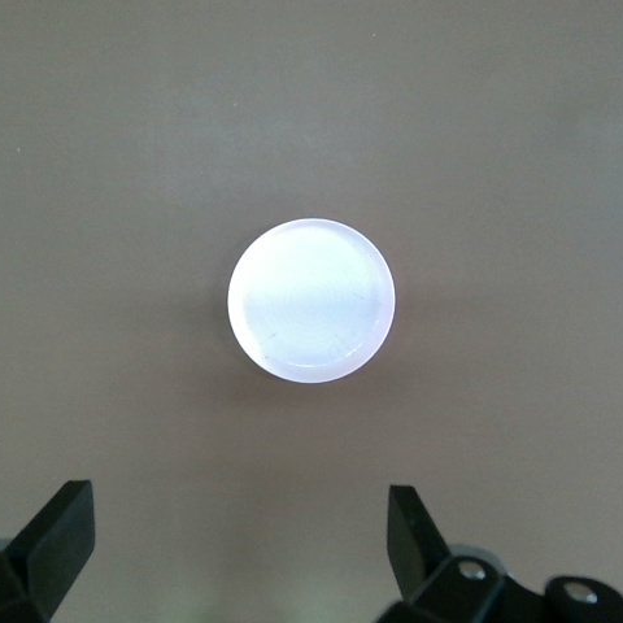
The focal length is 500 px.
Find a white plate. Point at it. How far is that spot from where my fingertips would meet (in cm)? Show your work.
Where the fingertips would meet: at (245, 496), depth ≈ 16.4 cm
White plate: at (310, 286), depth ≈ 56.5 cm
Forward = object depth - fingertip depth = 56.5 - 16.4 = 40.1 cm
Right of the fingertips ≈ 4.7 cm
Down from the fingertips ≈ -9.0 cm
Distance = √(forward² + right² + down²) = √(40.1² + 4.7² + (-9.0)²) = 41.4 cm
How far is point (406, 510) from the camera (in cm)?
13.0
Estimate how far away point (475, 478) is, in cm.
61.0
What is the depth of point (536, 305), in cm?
57.4
